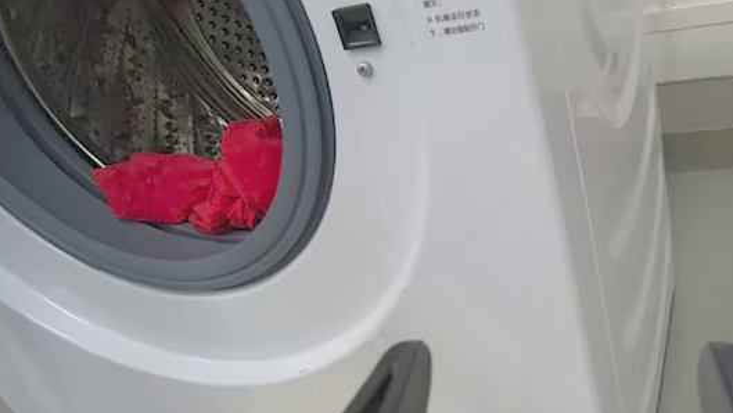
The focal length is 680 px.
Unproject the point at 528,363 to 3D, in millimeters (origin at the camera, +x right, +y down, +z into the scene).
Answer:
(107, 107, 450)

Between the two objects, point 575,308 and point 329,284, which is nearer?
point 575,308

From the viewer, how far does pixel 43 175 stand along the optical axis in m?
0.65

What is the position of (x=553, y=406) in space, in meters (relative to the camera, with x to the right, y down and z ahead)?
(0.129, 0.142, 0.460)

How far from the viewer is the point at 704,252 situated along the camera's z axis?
923 mm

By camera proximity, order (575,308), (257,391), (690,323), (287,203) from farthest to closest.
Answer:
(690,323) > (257,391) > (287,203) > (575,308)

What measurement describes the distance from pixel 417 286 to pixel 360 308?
0.07 metres

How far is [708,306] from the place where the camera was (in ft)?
2.66

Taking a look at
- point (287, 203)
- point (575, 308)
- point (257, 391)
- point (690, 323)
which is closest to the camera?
point (575, 308)

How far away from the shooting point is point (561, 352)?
432 mm

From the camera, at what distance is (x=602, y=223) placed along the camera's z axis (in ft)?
1.53

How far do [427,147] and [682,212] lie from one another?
0.79 m

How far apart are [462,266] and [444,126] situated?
0.307 feet

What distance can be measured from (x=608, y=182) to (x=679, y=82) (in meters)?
0.97

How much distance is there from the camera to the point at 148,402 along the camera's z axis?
669mm

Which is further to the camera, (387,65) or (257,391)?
(257,391)

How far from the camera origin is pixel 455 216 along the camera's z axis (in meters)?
0.42

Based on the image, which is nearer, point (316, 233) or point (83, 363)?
point (316, 233)

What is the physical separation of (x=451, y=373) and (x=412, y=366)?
0.40 m

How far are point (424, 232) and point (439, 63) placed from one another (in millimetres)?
108

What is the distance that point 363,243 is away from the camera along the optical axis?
0.49 metres

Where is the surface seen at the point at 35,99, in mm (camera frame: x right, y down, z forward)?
(-272, -86, 677)

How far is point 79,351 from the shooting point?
667 mm
